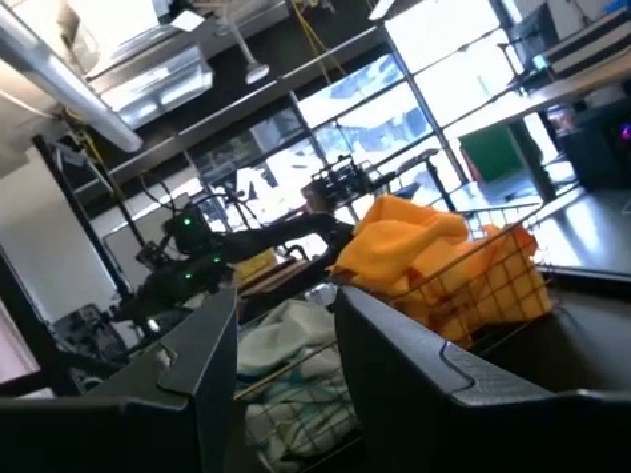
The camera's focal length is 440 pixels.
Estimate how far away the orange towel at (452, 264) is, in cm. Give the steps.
Physical size ≈ 24.0 cm
Edges: (366, 216), (541, 315)
Size in the image = √((541 - 366)² + (315 - 216)²) = 201 px
Distance = focal length × physical size / size in the image = 440 × 24.0 / 201 = 52.5 cm
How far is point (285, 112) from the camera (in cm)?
484.8
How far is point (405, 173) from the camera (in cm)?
469.9
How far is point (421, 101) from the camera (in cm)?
476.9
